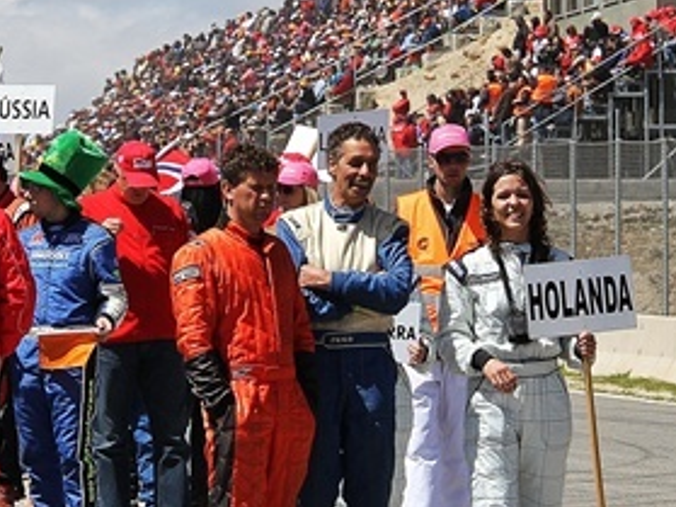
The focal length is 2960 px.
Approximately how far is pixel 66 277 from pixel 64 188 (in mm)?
444

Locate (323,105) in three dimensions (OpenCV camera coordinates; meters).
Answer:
(-0.27, -2.72, 54.49)

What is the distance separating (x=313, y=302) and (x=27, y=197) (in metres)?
4.18

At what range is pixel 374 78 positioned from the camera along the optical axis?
2391 inches

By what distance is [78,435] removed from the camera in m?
14.7

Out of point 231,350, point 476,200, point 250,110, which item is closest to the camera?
point 231,350

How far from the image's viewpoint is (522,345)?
11.7 meters

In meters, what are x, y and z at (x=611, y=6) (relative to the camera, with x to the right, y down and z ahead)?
(5.79, -5.22, 62.51)

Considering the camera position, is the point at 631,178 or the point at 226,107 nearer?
the point at 631,178

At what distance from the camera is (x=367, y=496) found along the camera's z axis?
1138cm

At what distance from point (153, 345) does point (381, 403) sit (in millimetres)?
3619

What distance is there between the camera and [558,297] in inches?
458

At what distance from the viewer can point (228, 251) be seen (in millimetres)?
11288

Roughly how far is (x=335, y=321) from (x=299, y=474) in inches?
24.8

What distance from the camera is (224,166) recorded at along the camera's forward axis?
11523 mm

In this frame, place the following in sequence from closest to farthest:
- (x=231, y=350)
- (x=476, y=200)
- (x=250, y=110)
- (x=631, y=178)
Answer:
1. (x=231, y=350)
2. (x=476, y=200)
3. (x=631, y=178)
4. (x=250, y=110)

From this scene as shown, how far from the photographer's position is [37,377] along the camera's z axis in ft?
48.0

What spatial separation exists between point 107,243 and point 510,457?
148 inches

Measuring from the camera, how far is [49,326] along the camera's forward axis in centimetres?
1470

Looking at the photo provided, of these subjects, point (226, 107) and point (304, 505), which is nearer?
point (304, 505)

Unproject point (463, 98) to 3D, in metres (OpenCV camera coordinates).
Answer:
(2.06, -2.53, 48.28)

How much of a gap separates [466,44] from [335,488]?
5210 centimetres
